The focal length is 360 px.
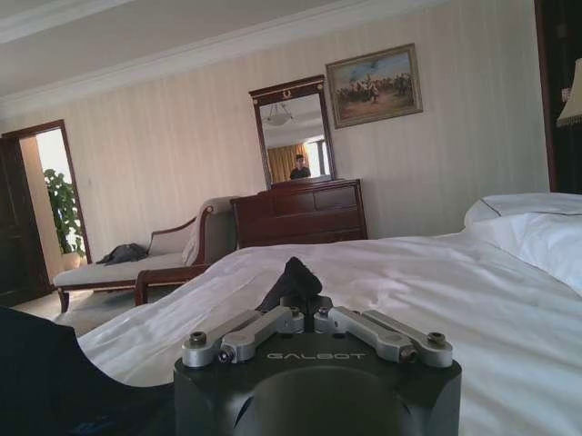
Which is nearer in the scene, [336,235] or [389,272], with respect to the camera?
[389,272]

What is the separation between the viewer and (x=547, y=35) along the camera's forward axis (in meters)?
2.788

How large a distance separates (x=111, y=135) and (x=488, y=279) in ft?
13.750

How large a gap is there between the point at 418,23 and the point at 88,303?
4248 mm

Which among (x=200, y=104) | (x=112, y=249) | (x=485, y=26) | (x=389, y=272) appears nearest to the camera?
(x=389, y=272)

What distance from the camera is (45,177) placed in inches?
172.56

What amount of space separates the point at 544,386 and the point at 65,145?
4911 mm

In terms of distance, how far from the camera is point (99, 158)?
4.077m

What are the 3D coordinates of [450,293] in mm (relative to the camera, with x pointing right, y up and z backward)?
(322, -144, -699)

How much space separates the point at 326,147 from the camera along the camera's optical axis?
340.4 centimetres

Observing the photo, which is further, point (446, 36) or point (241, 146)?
point (241, 146)

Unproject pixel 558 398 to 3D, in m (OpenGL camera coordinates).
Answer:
(0.294, -0.192, -0.383)

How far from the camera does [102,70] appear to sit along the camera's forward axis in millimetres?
3831

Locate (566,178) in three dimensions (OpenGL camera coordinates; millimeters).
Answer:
(2255, 344, -2848)

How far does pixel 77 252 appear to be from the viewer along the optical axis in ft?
15.450

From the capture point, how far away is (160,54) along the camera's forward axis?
144.23 inches

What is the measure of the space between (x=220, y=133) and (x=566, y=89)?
119.09 inches

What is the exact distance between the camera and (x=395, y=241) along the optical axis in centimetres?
137.9

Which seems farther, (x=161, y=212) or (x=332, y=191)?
(x=161, y=212)

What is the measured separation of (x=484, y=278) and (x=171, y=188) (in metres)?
3.589

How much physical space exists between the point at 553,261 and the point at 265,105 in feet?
10.287

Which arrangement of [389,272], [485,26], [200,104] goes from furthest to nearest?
[200,104] → [485,26] → [389,272]

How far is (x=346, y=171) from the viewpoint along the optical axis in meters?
3.440
